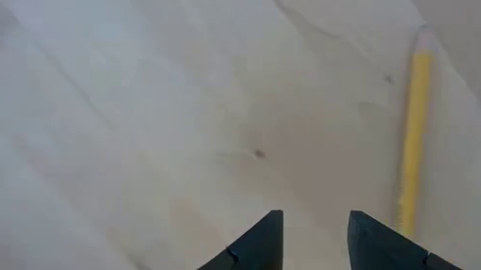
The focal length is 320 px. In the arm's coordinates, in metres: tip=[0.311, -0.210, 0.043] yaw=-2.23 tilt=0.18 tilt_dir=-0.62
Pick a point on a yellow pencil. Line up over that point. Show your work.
Yellow pencil: pixel (414, 148)
Where the gripper would land: (302, 192)
Error right in the image ≈ 0.056 m
Error up in the image ≈ 0.023 m
Image right, in the arm's axes = (cos(yaw), sin(yaw)) = (cos(-2.23), sin(-2.23)) = (-0.612, -0.790)
Image up, in the arm's axes = (-sin(yaw), cos(yaw)) = (0.790, -0.612)
Move = error right · image right + error up · image up = 0.056 · (-0.612, -0.790) + 0.023 · (0.790, -0.612) = (-0.016, -0.058) m
Goal = tip + move = (0.311, -0.210) + (-0.016, -0.058) = (0.295, -0.268) m
Length of the move = √((-0.016)² + (-0.058)²) = 0.060 m
Lined up already (within 0.02 m)? 0.060 ≥ 0.02, so no
